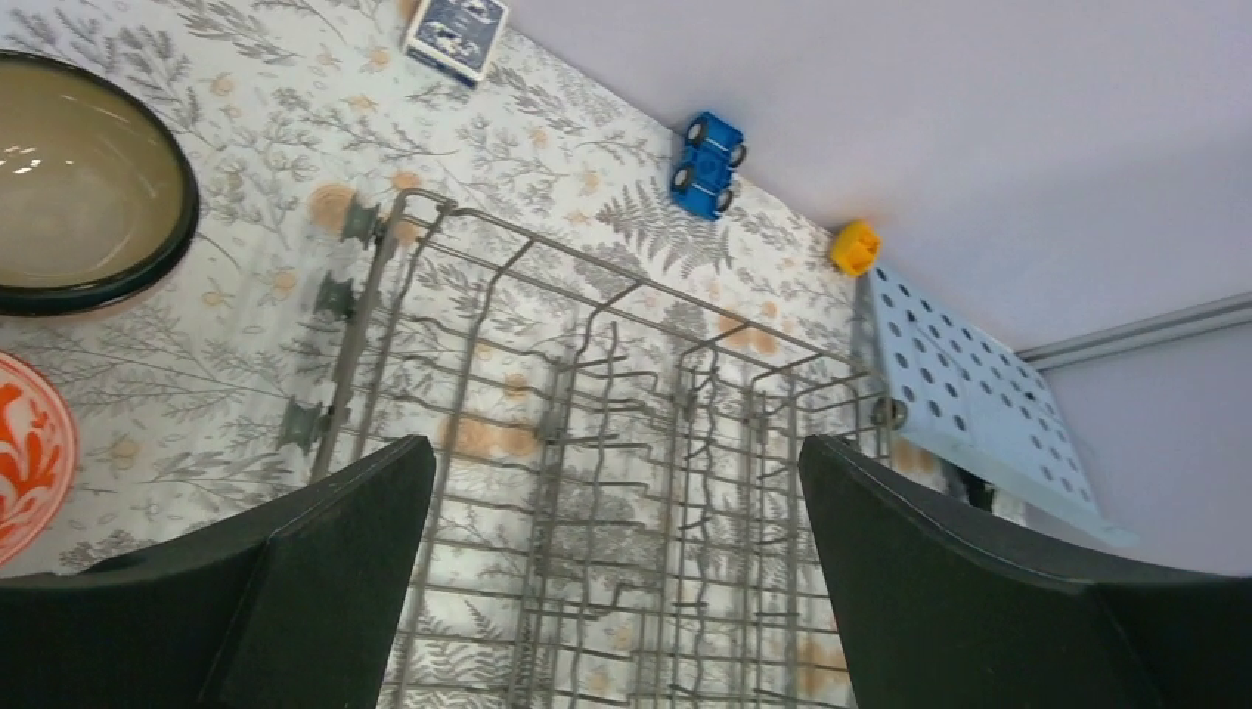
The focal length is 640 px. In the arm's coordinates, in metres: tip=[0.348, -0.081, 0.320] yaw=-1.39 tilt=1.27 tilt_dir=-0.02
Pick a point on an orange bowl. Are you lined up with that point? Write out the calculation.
Orange bowl: at (37, 421)
Spot straight below the gripper: (359, 526)
Gap right in the picture ≈ -0.159 m
Gap up in the picture ≈ 0.039 m
Picture right, in the arm's axes = (cos(yaw), sin(yaw)) = (cos(-1.39), sin(-1.39)) = (0.180, -0.984)
Picture up, in the arm's axes = (-sin(yaw), cos(yaw)) = (0.984, 0.180)
Move = gap right * picture right + gap up * picture up = -0.159 * (0.180, -0.984) + 0.039 * (0.984, 0.180) = (0.010, 0.163) m
Target = tip + move = (0.348, -0.081) + (0.010, 0.163) = (0.358, 0.082) m
Distance to move = sqrt(0.010^2 + 0.163^2) = 0.163 m
Lined up (within 0.02 m)? 0.163 >= 0.02, so no
